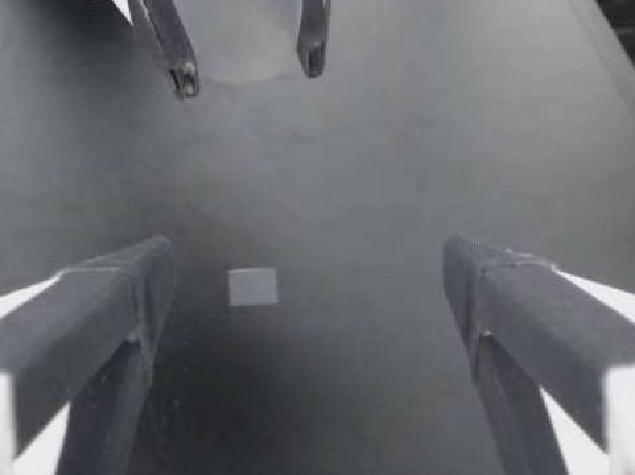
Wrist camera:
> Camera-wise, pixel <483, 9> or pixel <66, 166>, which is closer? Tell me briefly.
Pixel <66, 166> sits closer.
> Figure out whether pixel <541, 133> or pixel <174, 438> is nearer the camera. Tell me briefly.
Going with pixel <174, 438>.
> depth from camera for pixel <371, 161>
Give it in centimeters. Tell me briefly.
I'd say 37.3 centimetres.
